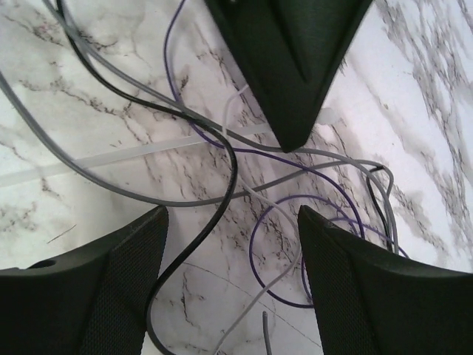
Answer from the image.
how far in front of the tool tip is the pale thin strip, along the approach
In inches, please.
0.5
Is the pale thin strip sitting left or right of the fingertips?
left
